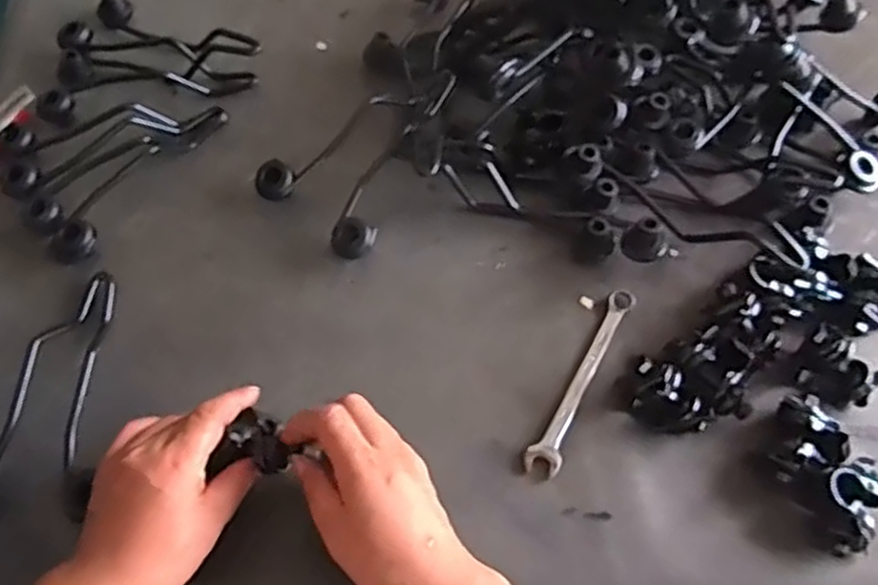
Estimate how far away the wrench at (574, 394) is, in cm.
55.9
